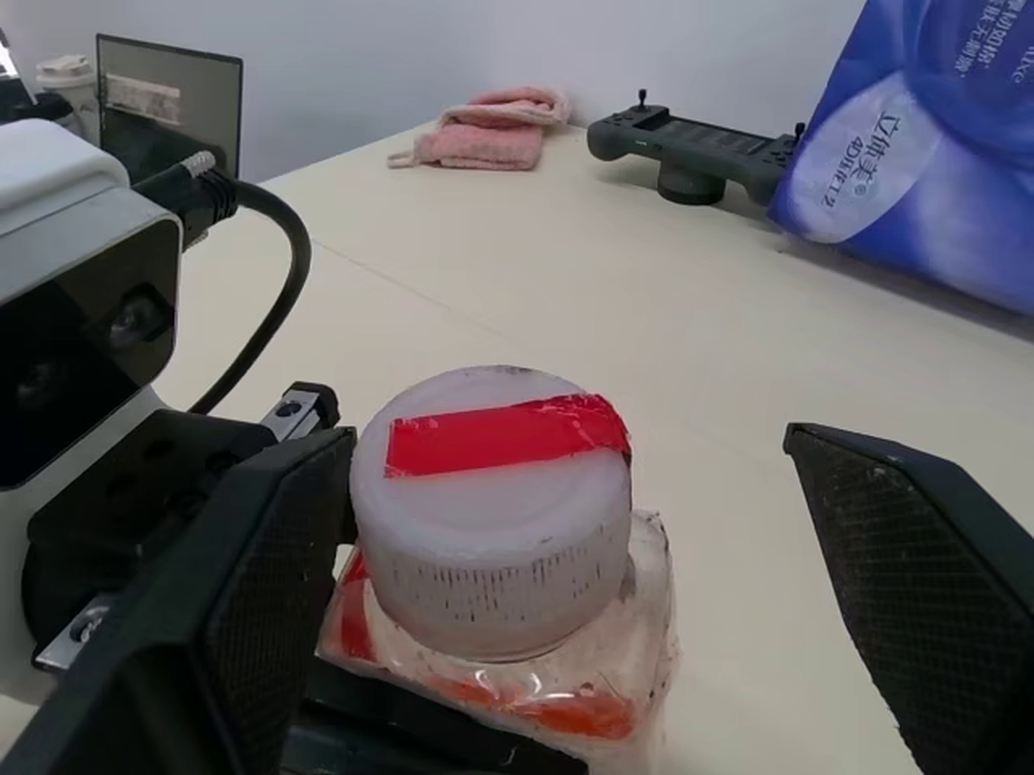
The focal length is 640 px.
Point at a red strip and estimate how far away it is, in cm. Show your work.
Pixel: (561, 427)
Endpoints: (388, 445), (622, 423)
Apparent size = sqrt((622 - 388)^2 + (445 - 423)^2) = 235 px
True size ≈ 3.6 cm
Depth = focal length * true size / apparent size = 640 * 3.6 / 235 = 9.8 cm
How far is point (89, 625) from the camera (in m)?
0.112
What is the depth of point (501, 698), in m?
0.099
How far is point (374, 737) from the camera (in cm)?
10.8
